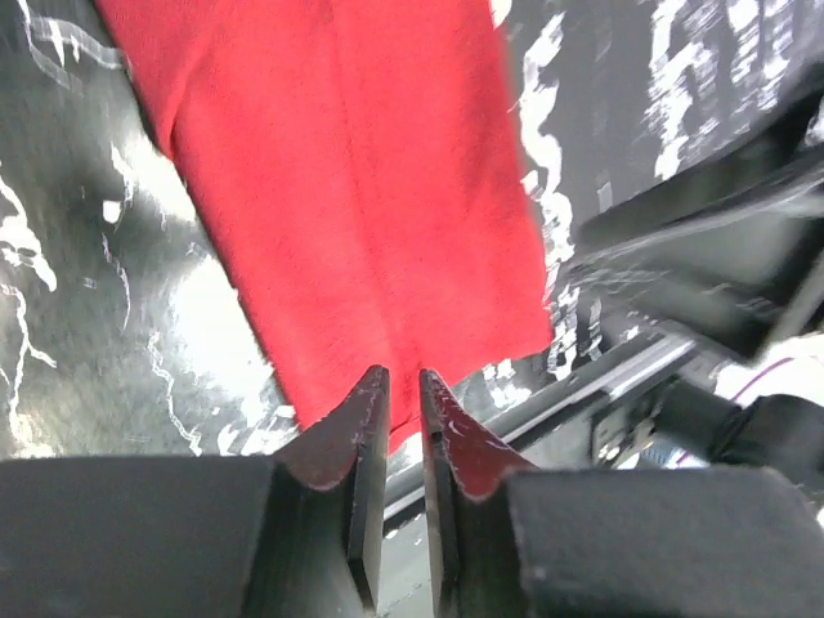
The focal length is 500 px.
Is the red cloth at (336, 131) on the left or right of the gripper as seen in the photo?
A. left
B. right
A

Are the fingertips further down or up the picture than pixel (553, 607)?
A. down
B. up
B

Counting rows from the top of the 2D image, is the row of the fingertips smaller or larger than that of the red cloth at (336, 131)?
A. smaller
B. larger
B

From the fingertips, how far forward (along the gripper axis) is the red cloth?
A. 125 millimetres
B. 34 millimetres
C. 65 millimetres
A

